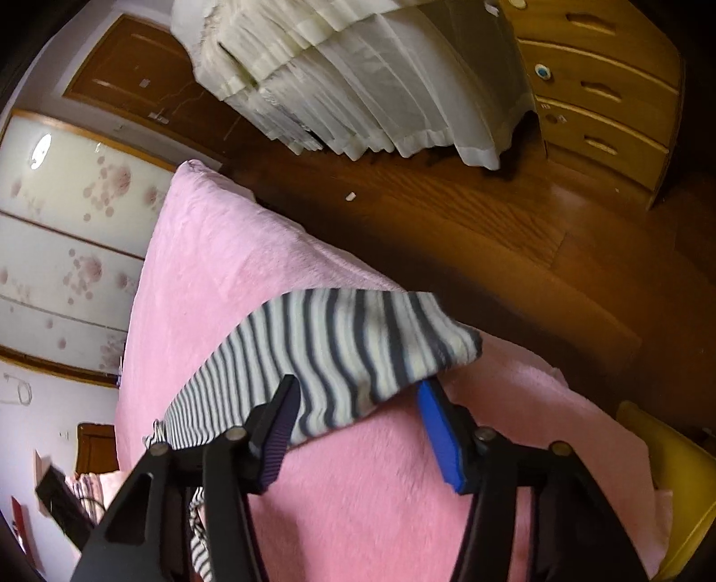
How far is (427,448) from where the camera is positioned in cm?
12.6

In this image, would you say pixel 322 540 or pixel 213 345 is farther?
pixel 213 345

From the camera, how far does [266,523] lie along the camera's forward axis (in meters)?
0.17

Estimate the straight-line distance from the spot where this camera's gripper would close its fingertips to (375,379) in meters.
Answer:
0.01

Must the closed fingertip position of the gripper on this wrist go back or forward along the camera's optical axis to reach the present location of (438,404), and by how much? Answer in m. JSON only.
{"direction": "back", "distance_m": 0.036}

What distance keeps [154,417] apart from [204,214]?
47.2cm

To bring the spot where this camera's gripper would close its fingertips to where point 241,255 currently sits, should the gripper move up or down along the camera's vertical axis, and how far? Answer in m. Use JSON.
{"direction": "up", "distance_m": 0.093}

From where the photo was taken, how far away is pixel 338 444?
14.9 centimetres

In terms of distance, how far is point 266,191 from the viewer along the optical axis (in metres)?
1.40

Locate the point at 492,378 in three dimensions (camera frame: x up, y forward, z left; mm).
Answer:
(-38, 130, -70)

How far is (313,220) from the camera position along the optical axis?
41.94 inches

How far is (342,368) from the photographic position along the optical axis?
15.3 centimetres

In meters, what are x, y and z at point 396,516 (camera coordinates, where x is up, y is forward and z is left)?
(-0.115, 0.117, -0.020)

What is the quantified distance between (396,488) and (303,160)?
4.732ft

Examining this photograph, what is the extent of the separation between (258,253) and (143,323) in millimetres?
812

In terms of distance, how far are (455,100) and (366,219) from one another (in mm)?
507

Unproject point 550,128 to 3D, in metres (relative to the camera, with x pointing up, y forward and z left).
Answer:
(0.453, 0.452, -0.481)

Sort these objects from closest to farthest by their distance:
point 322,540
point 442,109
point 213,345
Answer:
point 322,540 < point 213,345 < point 442,109

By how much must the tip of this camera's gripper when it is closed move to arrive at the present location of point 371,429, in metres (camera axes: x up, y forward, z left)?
(-0.032, 0.013, -0.005)

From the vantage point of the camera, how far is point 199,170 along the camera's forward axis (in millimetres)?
762

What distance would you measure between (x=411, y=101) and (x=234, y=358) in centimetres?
71.2

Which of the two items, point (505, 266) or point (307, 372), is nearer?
point (307, 372)

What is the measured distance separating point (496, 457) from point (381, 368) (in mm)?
80

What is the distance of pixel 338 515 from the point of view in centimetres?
13.4

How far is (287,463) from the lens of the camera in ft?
0.55

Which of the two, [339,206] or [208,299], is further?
[339,206]

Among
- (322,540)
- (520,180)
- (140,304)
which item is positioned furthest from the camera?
(140,304)
